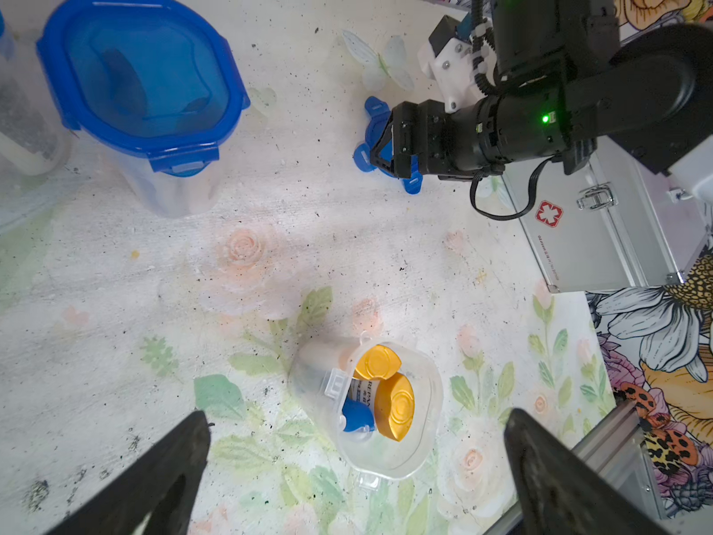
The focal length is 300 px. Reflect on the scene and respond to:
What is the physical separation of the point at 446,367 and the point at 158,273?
0.34m

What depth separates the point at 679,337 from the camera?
0.49 m

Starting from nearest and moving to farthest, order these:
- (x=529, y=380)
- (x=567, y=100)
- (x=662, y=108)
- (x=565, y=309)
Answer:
(x=662, y=108), (x=567, y=100), (x=529, y=380), (x=565, y=309)

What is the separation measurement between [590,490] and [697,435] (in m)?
0.71

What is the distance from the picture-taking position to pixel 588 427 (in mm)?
499

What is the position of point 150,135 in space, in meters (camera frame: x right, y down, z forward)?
(-0.102, -0.061, 0.148)

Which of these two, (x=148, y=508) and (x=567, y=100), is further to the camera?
(x=567, y=100)

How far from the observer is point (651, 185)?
36.4 centimetres

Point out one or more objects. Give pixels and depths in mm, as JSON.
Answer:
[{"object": "blue lid", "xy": [141, 92], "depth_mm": 150}, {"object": "silver metal case", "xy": [591, 222], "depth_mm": 411}]

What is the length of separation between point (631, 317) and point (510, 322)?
0.956ft

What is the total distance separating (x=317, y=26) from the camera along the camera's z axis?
0.38 m

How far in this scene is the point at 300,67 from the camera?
357 millimetres

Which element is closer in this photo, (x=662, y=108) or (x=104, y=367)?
(x=662, y=108)

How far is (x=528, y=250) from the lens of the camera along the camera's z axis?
19.56 inches

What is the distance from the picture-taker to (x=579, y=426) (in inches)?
19.20

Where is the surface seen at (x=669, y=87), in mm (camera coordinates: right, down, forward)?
(168, -90, 156)

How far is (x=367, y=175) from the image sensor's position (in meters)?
0.38
